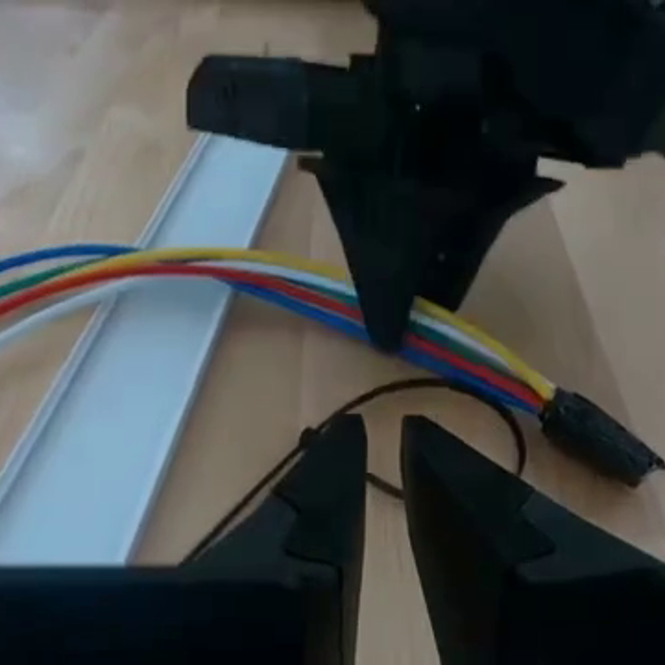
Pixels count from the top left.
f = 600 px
Q1. Looking at the picture, what's the actual width of the dark plug? Tell me briefly.
A1. Looks like 0.7 inches.

Q2. how long is the thing, the dark plug
Tell me briefly.
A2. Roughly 1.6 inches.

Q3. If I'm looking through this camera, how far away is the dark plug? Tell me briefly.
A3. The depth is 8.3 inches.

